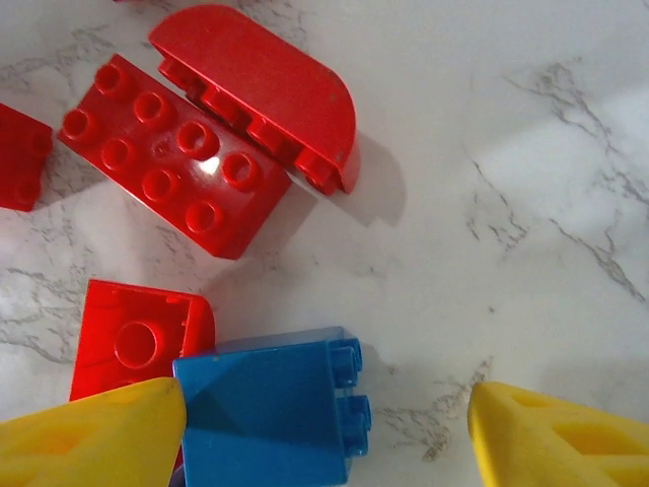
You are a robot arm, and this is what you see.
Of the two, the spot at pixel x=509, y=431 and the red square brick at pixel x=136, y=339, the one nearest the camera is the spot at pixel x=509, y=431.
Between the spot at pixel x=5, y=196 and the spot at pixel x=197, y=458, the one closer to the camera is the spot at pixel x=197, y=458.
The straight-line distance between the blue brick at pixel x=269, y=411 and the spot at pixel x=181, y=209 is 5.8 cm.
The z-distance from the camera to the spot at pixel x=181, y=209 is 10.9 cm.
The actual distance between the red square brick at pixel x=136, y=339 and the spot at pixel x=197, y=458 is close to 3.6 cm.
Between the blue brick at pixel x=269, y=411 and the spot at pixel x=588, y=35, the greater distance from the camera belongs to the spot at pixel x=588, y=35.
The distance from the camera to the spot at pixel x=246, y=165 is 10.8 cm.
